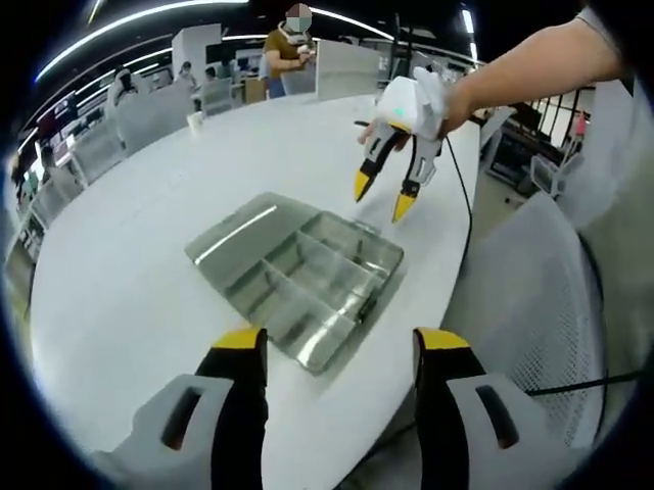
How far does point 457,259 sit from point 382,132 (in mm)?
216

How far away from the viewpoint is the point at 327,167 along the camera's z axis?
452 millimetres

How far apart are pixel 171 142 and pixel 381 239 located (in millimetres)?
902

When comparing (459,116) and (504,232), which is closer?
(459,116)

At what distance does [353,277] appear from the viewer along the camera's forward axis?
226mm

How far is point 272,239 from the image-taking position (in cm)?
27.0

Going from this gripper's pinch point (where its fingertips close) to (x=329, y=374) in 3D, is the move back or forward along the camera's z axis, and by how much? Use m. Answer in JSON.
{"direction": "forward", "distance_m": 0.057}

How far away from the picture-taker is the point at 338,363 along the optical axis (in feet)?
0.622

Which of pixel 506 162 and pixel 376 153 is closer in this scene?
pixel 376 153

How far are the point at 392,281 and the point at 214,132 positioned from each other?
800mm

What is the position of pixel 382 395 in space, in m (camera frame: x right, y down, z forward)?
(0.045, 0.155, 0.167)

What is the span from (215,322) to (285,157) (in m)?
0.399

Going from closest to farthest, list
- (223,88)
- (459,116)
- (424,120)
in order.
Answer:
(424,120) → (459,116) → (223,88)

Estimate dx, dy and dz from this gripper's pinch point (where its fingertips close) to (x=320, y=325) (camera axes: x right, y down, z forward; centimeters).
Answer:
(-1.5, 4.3, 9.3)

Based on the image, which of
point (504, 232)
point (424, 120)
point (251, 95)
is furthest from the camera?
point (251, 95)

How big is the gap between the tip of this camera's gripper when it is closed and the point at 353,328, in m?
0.055

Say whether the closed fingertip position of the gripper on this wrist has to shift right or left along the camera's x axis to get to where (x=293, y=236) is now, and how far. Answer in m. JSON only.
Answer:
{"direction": "left", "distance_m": 0.047}

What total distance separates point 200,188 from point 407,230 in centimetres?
41.4

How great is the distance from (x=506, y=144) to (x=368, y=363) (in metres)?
3.341

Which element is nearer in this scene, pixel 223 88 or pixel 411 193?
pixel 411 193

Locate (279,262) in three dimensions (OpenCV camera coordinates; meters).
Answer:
(-0.066, 0.030, 0.246)

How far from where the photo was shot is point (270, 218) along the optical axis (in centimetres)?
30.3

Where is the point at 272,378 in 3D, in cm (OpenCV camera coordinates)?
(-6.3, 13.8, 17.3)

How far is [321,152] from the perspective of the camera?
0.507m

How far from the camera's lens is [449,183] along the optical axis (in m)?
0.461

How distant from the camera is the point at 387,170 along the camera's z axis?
0.464m

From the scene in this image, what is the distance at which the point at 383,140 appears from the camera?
264 mm
